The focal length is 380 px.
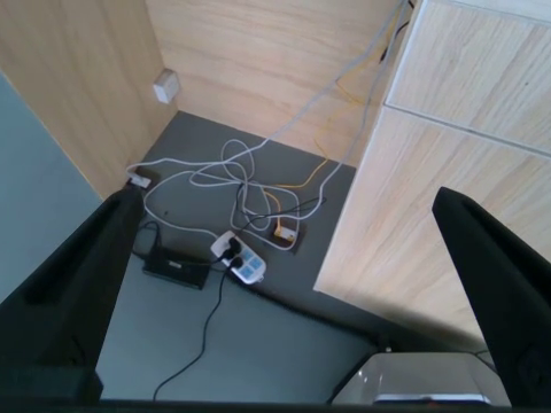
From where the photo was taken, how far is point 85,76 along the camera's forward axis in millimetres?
922

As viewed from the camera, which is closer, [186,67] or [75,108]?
[75,108]

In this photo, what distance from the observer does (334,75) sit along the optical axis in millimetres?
968

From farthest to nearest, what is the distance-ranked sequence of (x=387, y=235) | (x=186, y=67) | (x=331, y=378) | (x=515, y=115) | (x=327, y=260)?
(x=186, y=67)
(x=331, y=378)
(x=327, y=260)
(x=387, y=235)
(x=515, y=115)

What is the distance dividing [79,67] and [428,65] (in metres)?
0.824

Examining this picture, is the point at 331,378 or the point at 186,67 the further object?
the point at 186,67

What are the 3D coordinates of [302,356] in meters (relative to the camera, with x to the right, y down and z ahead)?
(0.070, 0.385, 0.983)

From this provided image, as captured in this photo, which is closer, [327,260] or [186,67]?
[327,260]

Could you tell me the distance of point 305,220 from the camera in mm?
1145

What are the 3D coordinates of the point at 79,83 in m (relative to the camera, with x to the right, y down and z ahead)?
(-0.469, -0.296, 0.912)

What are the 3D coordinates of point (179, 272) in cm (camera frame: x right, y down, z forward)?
(-26.1, 18.1, 104.6)

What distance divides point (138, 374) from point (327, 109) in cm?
85.5

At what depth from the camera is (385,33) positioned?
0.832 meters

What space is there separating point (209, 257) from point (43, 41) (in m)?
0.646

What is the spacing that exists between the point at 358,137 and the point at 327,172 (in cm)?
15.7

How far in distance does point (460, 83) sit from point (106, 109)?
90.8 centimetres

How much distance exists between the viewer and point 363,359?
99.0cm

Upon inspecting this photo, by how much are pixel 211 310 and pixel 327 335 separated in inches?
12.39

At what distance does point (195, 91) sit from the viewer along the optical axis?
3.986 ft

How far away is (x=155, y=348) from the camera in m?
0.985

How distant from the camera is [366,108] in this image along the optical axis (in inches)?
40.01

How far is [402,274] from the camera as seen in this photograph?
75.5 centimetres

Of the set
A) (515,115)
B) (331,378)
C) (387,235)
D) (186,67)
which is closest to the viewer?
(515,115)
